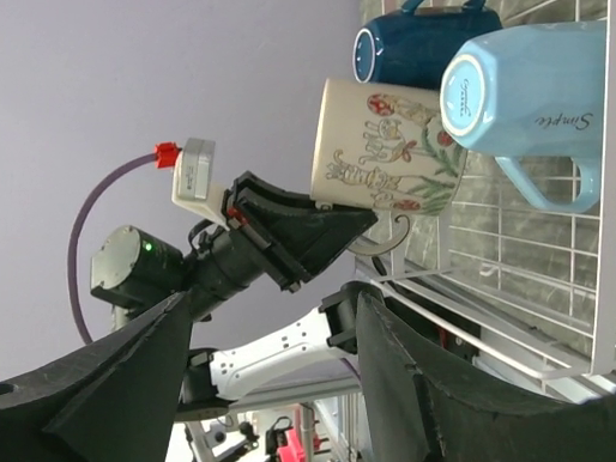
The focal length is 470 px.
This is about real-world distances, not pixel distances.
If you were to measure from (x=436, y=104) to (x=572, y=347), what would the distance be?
0.825 ft

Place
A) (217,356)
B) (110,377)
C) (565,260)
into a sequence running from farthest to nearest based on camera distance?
(217,356), (565,260), (110,377)

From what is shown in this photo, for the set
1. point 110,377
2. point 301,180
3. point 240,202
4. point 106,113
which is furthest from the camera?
point 301,180

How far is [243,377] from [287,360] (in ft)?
0.226

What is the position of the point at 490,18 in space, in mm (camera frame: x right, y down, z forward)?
(154, -180, 406)

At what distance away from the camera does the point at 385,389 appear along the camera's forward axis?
9.9 cm

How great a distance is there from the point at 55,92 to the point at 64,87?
0.049 ft

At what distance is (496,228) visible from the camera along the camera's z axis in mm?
514

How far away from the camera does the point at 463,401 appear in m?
0.065

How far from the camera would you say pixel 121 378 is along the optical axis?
8.7cm

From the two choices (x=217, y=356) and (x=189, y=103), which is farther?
(x=189, y=103)

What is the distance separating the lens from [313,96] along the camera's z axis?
833 millimetres

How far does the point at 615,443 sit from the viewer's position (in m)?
0.034

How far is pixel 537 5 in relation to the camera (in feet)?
1.414

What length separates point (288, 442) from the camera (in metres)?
1.497

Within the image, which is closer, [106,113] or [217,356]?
[217,356]

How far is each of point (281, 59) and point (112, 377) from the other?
79.2 centimetres

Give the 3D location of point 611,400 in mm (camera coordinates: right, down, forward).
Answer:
(22, 12, 34)

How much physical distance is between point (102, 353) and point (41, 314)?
811 mm

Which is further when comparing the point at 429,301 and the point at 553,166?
the point at 429,301

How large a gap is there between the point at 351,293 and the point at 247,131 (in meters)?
0.370

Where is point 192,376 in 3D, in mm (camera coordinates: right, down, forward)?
(-161, 202, 641)

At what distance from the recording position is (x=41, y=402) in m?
0.063
